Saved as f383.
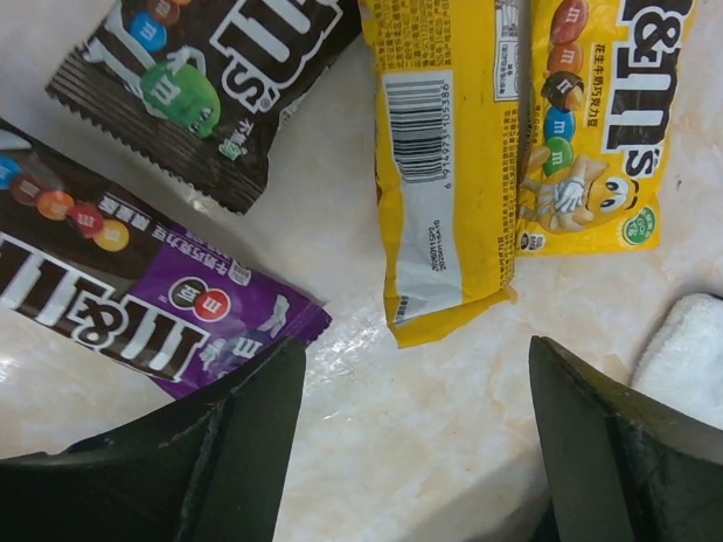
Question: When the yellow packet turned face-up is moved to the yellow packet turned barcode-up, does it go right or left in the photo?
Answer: left

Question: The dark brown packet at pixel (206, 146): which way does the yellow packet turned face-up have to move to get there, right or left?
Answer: left

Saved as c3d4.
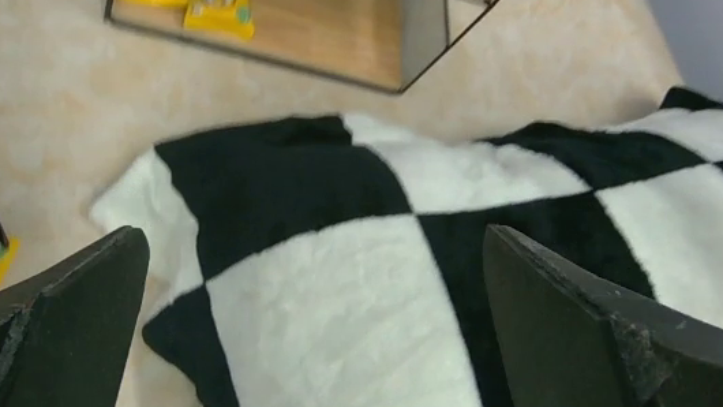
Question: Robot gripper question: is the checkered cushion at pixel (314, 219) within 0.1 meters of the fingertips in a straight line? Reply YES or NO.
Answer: NO

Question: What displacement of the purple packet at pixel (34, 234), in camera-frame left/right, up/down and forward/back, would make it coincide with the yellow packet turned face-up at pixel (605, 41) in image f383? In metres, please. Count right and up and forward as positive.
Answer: (+0.163, +0.065, +0.029)

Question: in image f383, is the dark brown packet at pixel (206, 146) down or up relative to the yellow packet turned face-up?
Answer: down

